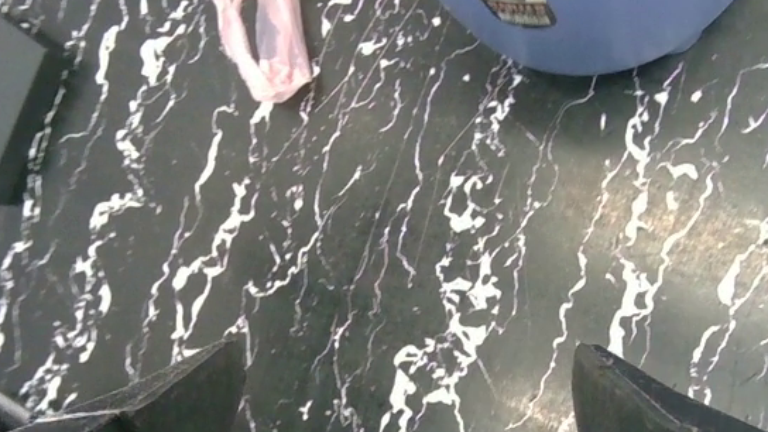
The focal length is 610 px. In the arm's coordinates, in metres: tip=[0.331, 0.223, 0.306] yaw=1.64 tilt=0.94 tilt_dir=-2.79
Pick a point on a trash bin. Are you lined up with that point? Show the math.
Trash bin: at (585, 6)
Spot straight below the gripper: (567, 314)
Offset right in the image ~ 0.031 m
Offset up in the image ~ 0.134 m
Image right, in the arm's axes = (cos(yaw), sin(yaw)) = (cos(1.64), sin(1.64)) = (-0.069, 0.998)
Image up, in the arm's axes = (-sin(yaw), cos(yaw)) = (-0.998, -0.069)
Move = offset right * image right + offset up * image up = 0.031 * (-0.069, 0.998) + 0.134 * (-0.998, -0.069) = (-0.136, 0.022) m
New position = tip + move = (0.331, 0.223) + (-0.136, 0.022) = (0.195, 0.245) m
Distance to move = sqrt((-0.136)**2 + 0.022**2) = 0.138 m
Lined up (within 0.02 m)? 0.138 >= 0.02, so no
